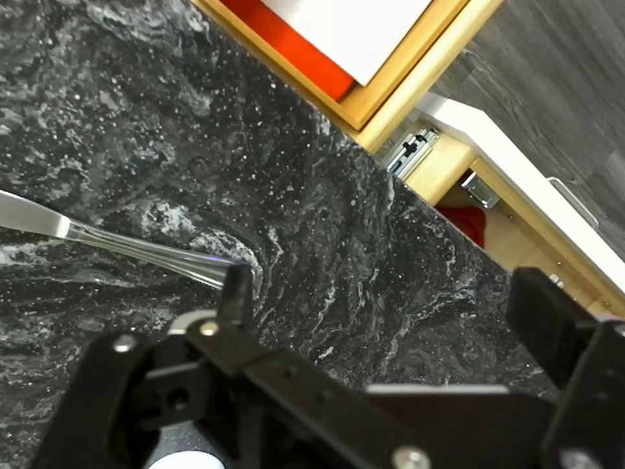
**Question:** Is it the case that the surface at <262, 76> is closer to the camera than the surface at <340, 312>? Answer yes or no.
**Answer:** Yes.

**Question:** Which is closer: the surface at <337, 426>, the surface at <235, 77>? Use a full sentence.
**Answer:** Of the surface at <337, 426> and the surface at <235, 77>, the lower depth value goes to the surface at <337, 426>.

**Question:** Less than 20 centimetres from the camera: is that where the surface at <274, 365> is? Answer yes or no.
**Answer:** Yes.

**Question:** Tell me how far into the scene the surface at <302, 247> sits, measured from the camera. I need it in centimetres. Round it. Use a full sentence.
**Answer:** The surface at <302, 247> sits 31 centimetres from the camera.

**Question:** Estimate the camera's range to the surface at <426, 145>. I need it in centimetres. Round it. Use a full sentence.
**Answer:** The surface at <426, 145> sits 43 centimetres from the camera.

